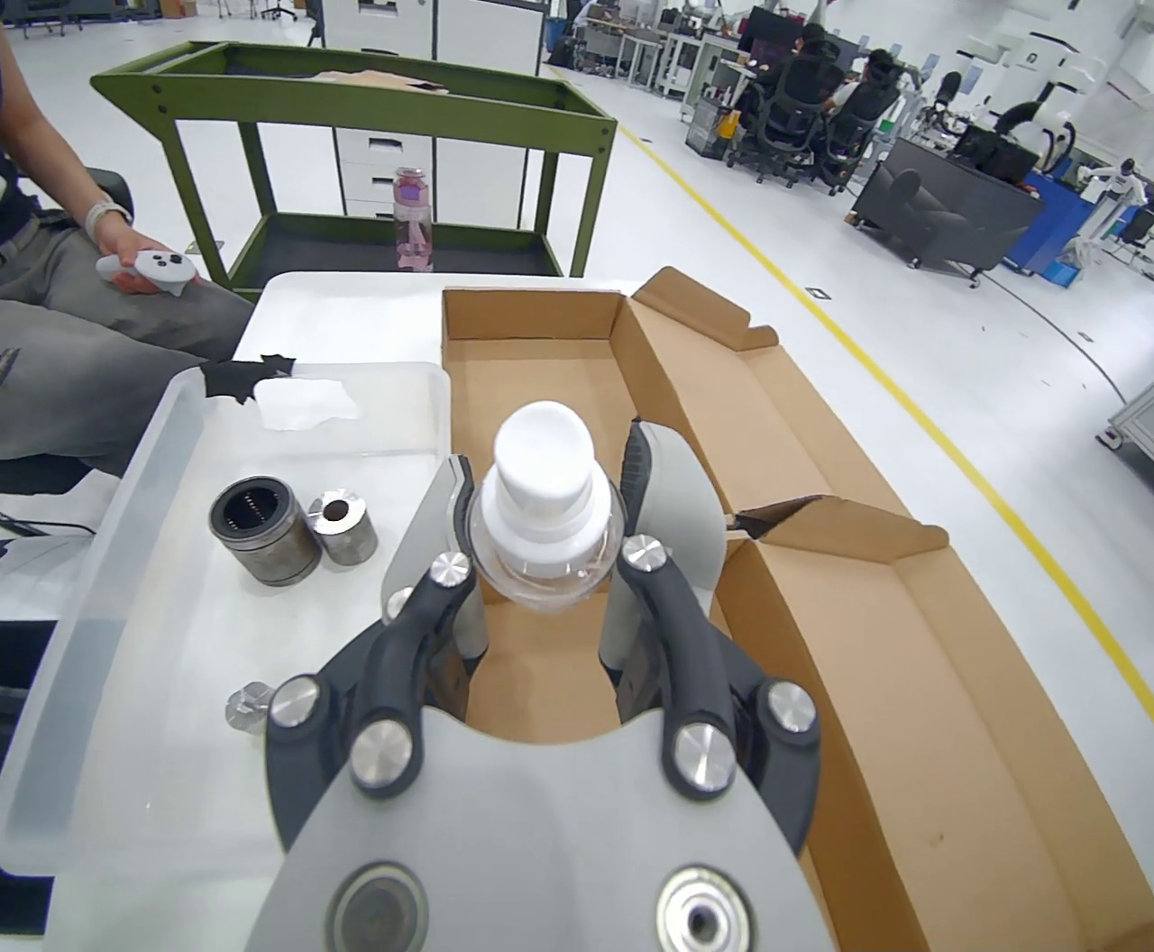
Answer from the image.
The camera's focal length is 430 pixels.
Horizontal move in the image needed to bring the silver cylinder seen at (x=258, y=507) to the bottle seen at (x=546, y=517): right.
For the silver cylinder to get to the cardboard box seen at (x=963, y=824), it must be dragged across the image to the right.
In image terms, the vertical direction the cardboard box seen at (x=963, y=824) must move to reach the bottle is up.
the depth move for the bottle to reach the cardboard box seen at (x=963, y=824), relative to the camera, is farther
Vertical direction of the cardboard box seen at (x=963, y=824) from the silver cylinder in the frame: down
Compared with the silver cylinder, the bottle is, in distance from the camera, closer.
